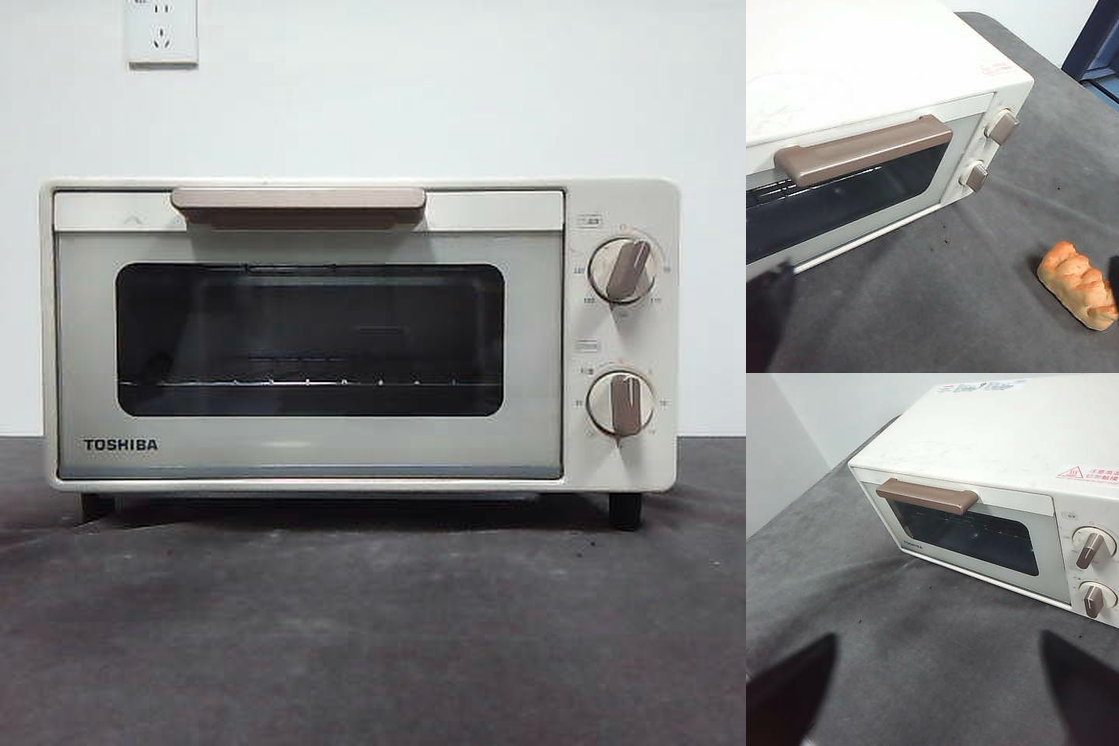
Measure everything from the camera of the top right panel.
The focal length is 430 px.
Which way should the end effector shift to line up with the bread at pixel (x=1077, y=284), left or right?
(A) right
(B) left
(A)
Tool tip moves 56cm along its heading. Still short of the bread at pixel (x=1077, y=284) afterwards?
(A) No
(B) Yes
(A)
